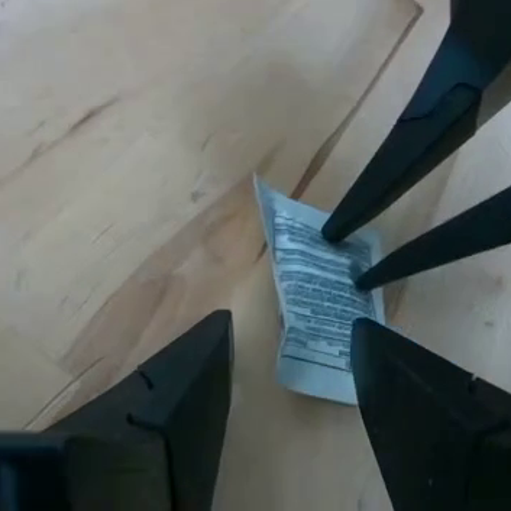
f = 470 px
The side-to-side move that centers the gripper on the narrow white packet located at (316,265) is 1.0 centimetres right.
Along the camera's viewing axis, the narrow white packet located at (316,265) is 13.0 centimetres out.
